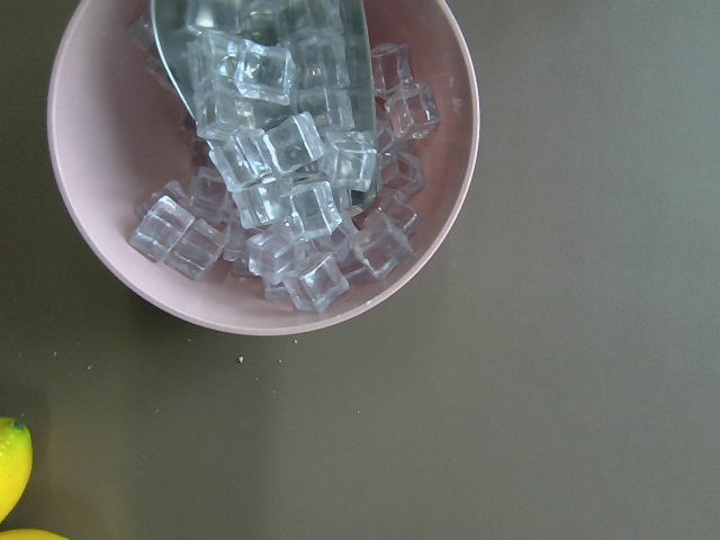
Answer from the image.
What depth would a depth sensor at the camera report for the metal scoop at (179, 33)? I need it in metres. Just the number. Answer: 0.250
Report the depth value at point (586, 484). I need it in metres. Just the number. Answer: 0.345
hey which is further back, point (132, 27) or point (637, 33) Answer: point (637, 33)
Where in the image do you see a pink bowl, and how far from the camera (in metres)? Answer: (104, 255), 0.241 metres
